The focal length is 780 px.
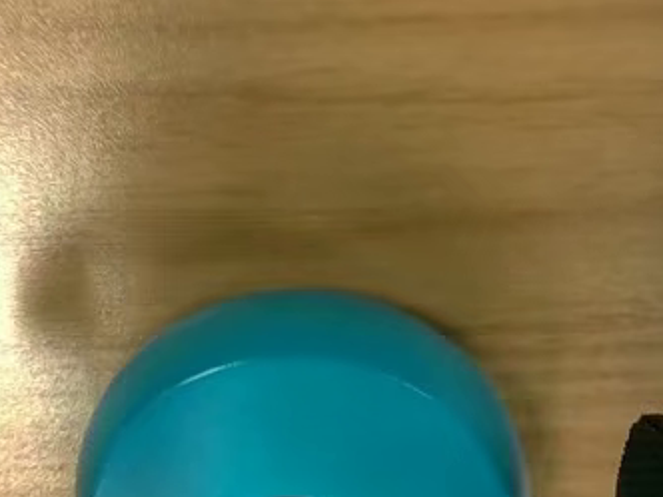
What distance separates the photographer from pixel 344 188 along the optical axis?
0.364ft

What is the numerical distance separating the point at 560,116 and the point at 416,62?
2.1 centimetres

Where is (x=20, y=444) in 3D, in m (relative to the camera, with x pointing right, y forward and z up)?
(-0.050, 0.123, -0.032)

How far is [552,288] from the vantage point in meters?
0.116

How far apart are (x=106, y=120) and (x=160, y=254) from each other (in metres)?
0.021

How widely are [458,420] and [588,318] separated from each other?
0.029 meters

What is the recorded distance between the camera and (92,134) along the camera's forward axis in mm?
108

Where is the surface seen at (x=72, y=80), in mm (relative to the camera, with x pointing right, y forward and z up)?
(-37, 106, 24)

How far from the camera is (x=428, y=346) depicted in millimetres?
105

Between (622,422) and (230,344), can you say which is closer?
(230,344)

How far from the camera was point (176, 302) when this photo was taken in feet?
0.381

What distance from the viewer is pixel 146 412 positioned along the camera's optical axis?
100mm

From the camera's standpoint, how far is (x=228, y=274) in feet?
0.377

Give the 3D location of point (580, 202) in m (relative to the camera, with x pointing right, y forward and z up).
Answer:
(0.034, 0.112, 0.007)

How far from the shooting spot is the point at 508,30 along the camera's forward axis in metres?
0.105

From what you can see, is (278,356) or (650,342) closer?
(278,356)

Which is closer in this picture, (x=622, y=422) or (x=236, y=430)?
(x=236, y=430)

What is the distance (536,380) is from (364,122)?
0.151 feet

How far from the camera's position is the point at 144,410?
0.100 m
